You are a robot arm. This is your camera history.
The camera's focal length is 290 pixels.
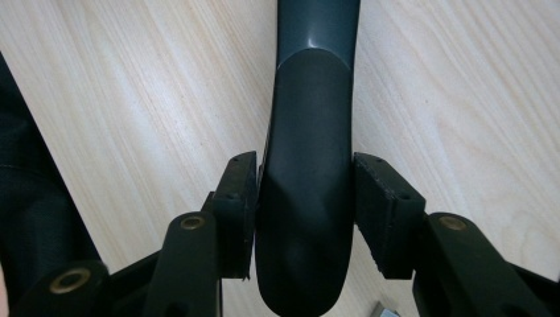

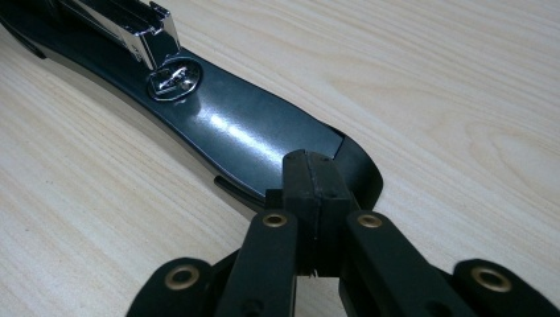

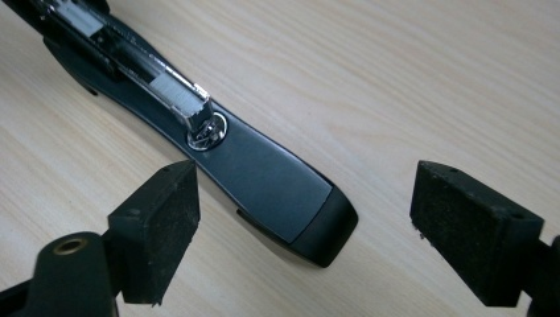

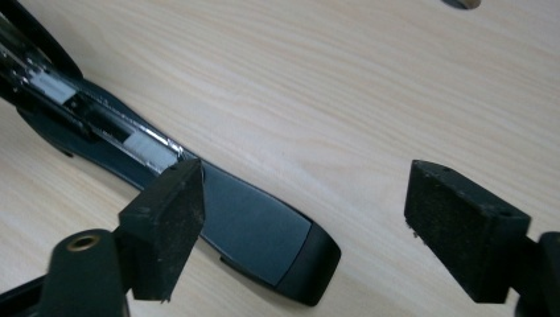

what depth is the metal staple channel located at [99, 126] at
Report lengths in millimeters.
172

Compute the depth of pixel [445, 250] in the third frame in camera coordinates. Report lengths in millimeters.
83

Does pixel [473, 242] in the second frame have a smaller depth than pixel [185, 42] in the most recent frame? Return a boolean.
True

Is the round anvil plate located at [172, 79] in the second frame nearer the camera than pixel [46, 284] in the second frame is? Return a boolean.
False

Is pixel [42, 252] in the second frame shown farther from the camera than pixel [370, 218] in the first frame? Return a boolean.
True

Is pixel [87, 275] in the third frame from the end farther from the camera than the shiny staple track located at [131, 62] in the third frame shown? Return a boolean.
False

